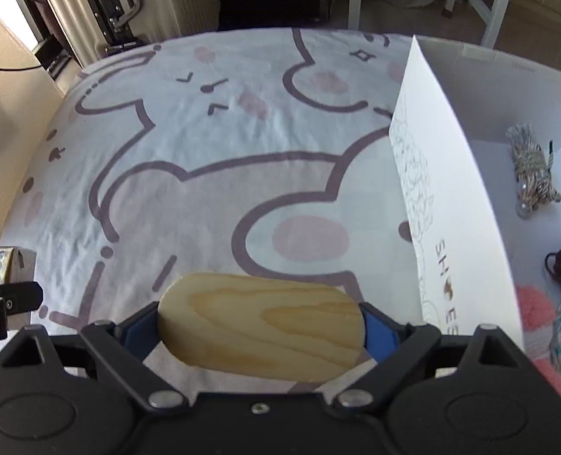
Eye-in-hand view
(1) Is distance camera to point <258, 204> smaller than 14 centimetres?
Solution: no
